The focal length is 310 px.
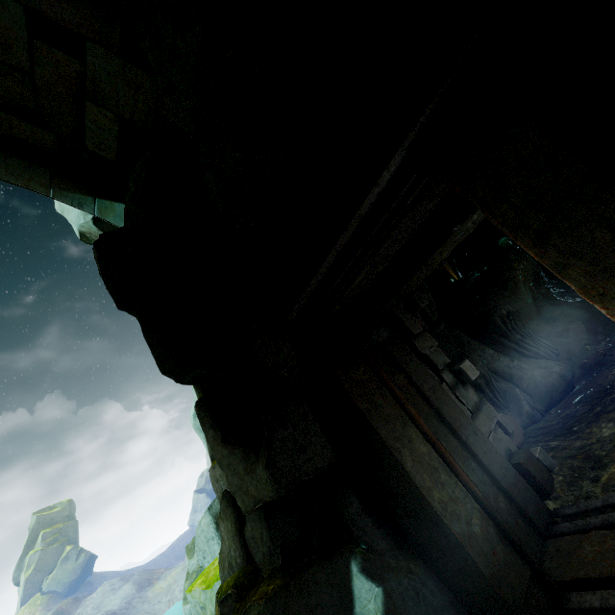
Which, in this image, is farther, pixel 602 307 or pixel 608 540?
pixel 608 540

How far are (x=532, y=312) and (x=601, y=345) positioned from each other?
1.98m

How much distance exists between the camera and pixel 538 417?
275 inches

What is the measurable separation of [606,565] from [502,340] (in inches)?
302

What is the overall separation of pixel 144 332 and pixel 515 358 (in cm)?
907

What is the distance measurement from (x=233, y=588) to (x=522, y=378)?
7650 mm

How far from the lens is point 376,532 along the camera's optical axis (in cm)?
333

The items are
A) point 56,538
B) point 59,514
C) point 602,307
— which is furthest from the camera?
point 59,514

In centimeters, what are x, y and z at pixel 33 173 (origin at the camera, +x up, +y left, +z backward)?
(219, 449, -503)

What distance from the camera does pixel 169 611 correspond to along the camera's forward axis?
116 feet

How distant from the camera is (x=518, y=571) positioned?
284 centimetres

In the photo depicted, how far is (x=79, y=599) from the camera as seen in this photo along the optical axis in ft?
132

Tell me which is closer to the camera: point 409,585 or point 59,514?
point 409,585

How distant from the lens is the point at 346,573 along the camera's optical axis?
313cm

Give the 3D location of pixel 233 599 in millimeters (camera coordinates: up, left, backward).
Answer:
(-3762, 961, -3967)

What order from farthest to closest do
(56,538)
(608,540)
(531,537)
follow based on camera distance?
(56,538) → (531,537) → (608,540)

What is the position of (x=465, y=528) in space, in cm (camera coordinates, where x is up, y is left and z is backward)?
(-208, -149, -290)

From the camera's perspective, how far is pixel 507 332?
9555 millimetres

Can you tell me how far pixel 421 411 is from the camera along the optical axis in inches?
161

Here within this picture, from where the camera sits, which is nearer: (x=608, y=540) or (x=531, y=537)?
(x=608, y=540)

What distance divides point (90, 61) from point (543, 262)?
18.8 feet

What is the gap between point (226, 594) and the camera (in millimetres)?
4059

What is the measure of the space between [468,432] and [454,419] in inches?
9.6
